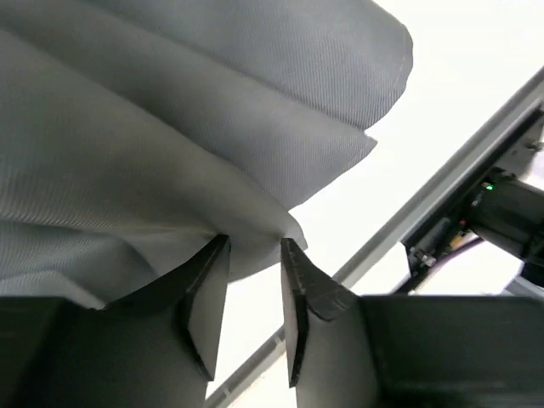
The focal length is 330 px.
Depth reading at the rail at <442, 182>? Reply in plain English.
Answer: The range from the camera to the rail at <442, 182> is 10.6 inches.
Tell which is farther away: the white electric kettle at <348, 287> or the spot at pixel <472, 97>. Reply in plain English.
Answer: There isn't a white electric kettle in this view.
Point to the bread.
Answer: The camera can't see the bread from here.
